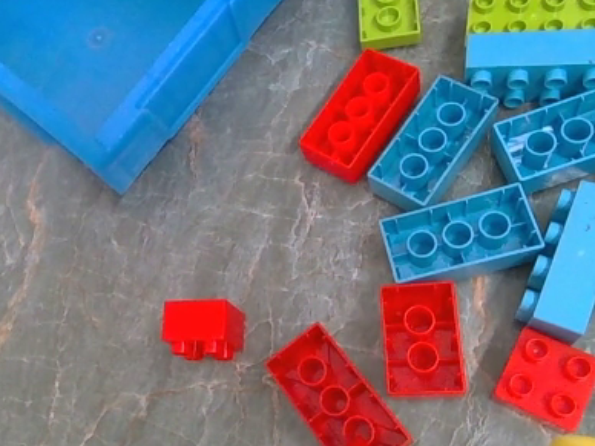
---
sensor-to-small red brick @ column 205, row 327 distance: 275 millimetres
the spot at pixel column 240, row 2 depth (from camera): 317 millimetres
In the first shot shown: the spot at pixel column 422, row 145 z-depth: 300 millimetres
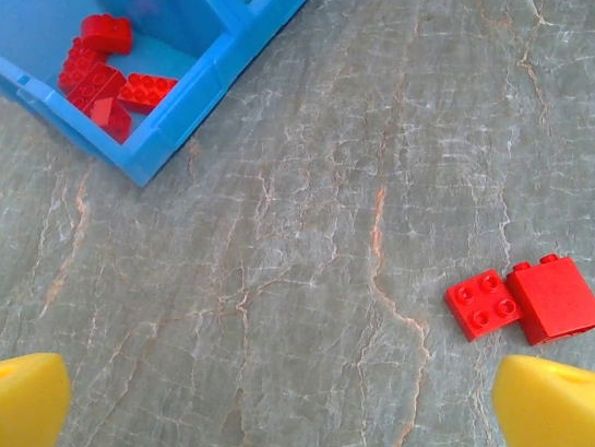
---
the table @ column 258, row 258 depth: 319 millimetres
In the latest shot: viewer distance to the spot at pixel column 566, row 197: 296 millimetres
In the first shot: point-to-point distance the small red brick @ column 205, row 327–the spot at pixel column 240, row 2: 170 millimetres
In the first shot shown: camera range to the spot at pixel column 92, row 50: 392 millimetres
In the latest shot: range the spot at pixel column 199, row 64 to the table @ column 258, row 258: 161 millimetres
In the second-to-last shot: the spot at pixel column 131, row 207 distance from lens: 344 millimetres
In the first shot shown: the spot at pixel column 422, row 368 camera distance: 268 millimetres
